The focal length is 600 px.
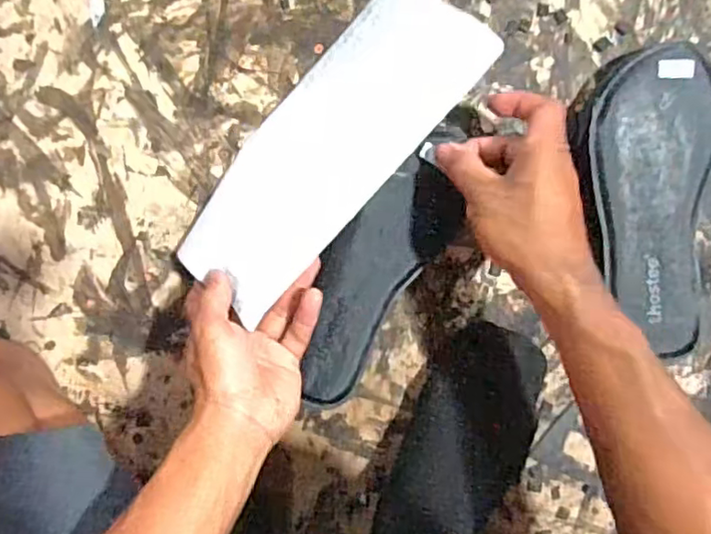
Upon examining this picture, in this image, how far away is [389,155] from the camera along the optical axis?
1.499 feet

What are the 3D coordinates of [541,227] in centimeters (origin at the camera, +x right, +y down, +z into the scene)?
(11.2, -2.6, 38.0)

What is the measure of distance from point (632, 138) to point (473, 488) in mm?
297

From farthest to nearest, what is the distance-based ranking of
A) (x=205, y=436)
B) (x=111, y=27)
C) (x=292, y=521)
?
(x=292, y=521), (x=111, y=27), (x=205, y=436)

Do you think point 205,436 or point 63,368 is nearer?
point 205,436

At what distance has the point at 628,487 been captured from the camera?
349 mm

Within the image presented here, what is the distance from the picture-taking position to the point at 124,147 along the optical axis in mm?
495

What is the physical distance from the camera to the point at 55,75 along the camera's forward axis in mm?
486

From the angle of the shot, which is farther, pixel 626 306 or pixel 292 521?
pixel 292 521

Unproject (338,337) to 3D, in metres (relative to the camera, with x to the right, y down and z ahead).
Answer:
(-0.015, 0.054, 0.484)

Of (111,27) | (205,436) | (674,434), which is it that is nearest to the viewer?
(674,434)

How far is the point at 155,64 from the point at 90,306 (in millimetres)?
220

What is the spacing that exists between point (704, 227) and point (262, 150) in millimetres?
359

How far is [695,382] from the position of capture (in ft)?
1.757

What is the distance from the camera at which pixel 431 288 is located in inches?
20.43

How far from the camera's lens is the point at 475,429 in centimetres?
50.4

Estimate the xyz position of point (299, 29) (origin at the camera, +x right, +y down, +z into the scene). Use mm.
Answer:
(-48, -200, 489)

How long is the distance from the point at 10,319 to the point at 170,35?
0.290 m

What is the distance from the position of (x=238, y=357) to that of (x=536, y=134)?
9.60 inches

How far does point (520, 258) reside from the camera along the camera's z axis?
1.250 feet

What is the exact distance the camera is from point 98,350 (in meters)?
0.520

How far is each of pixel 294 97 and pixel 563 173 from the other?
0.730ft
